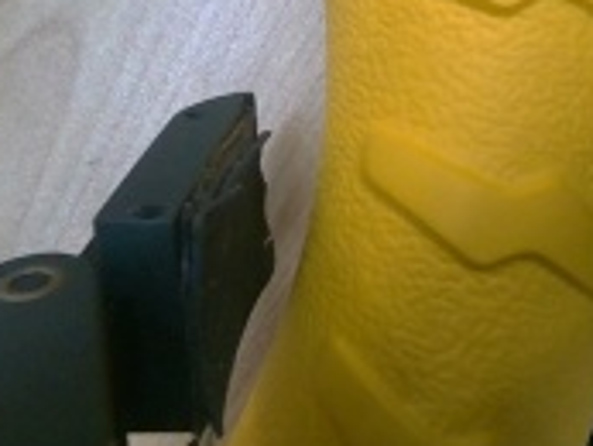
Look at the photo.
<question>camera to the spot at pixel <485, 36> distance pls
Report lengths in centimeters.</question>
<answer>Looks like 7.5 centimeters.</answer>
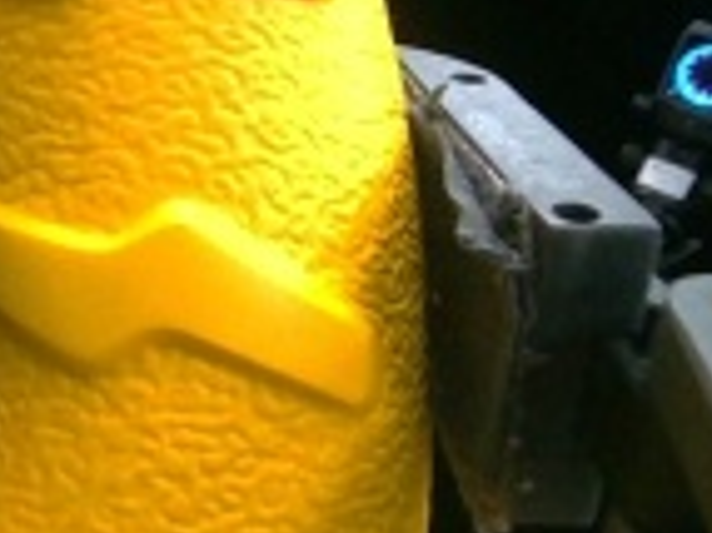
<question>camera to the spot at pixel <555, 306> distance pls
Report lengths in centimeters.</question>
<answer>Looks like 8.4 centimeters.</answer>
